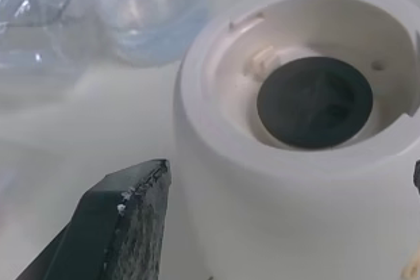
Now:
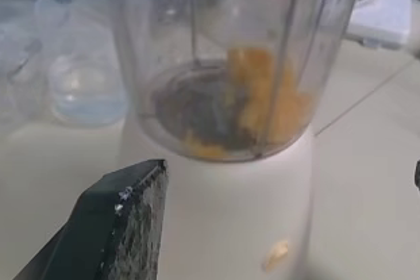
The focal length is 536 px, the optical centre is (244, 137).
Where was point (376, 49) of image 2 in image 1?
out of view
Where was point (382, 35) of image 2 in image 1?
out of view
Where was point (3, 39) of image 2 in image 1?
out of view
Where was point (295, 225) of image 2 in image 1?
out of view
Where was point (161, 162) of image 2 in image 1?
on the gripper
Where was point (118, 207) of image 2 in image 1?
on the gripper
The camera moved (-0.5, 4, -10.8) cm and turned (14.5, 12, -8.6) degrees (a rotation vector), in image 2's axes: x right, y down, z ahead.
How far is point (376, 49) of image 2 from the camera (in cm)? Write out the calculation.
Same point in image 1: out of view, so can't triangulate
Depth ≈ 67.7 cm
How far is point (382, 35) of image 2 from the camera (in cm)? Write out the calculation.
Same point in image 1: out of view, so can't triangulate
Depth ≈ 67.1 cm
